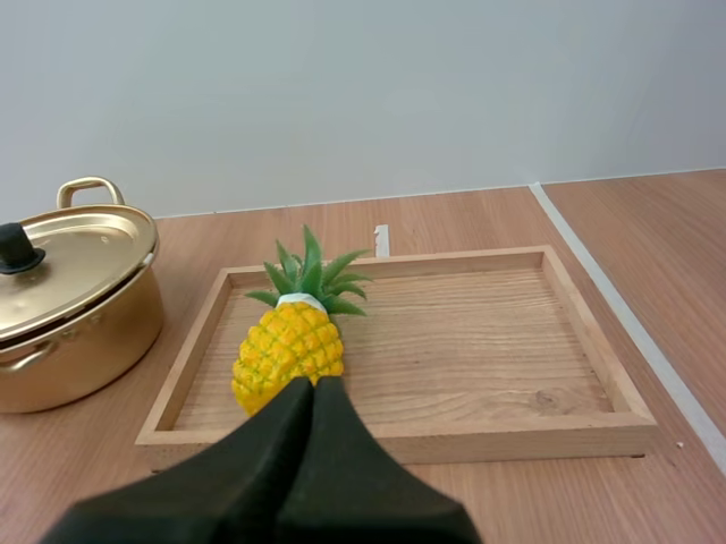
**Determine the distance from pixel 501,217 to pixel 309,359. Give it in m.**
~0.283 metres

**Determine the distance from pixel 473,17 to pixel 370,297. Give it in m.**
~0.256 metres

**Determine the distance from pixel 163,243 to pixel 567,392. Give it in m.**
~0.397 metres

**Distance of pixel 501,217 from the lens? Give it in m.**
It's roughly 0.427 metres from the lens.

